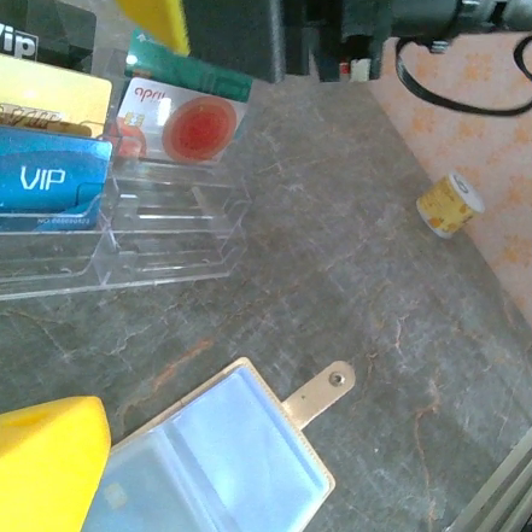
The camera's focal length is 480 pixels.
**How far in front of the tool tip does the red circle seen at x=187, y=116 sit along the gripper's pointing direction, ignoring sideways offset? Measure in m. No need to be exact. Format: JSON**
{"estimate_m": 0.24}

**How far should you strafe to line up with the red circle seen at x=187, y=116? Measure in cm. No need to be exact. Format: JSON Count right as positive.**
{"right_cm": -10}

